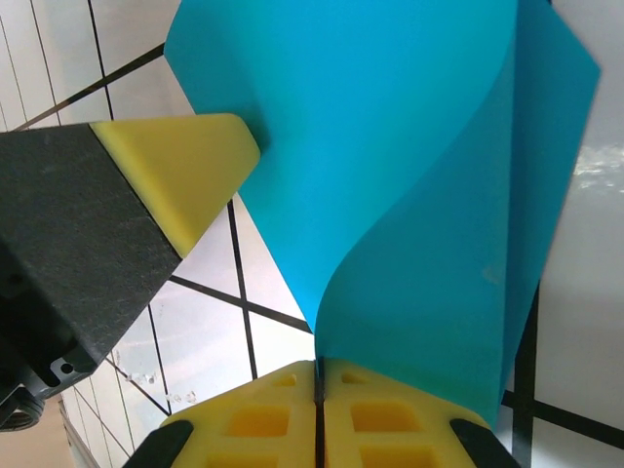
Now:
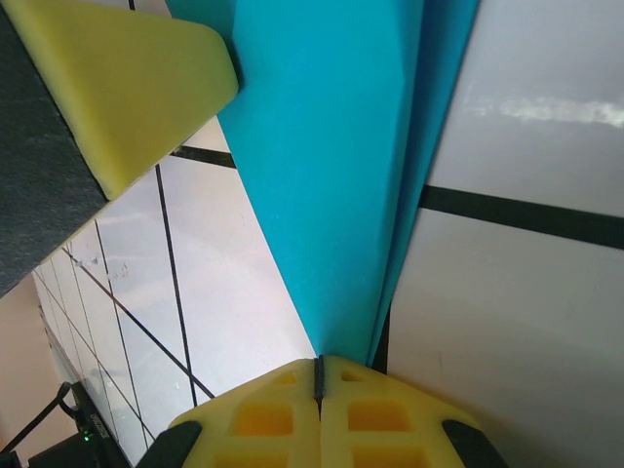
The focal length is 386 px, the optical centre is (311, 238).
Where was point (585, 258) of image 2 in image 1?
out of view
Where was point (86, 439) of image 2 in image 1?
out of view
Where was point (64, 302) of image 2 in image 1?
[99, 406]
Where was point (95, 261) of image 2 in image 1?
[150, 380]
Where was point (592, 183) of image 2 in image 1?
out of view
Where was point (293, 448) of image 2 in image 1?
on the gripper
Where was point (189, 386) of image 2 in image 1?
out of view
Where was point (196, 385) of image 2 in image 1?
out of view
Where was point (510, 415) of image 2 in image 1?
out of view
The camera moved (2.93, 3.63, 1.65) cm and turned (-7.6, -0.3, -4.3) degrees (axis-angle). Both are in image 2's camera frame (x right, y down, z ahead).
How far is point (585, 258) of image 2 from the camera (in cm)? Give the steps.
Match in image 1: out of view, so can't triangulate
Estimated depth ~ 5.0 cm
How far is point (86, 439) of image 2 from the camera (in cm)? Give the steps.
Match in image 1: out of view, so can't triangulate
Estimated depth ~ 40.6 cm
